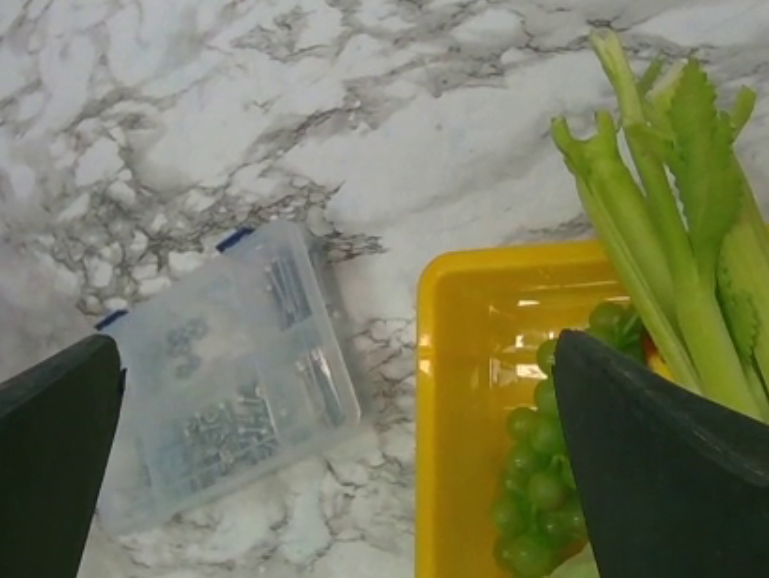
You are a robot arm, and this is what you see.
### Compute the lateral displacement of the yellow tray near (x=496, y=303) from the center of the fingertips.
7.6 centimetres right.

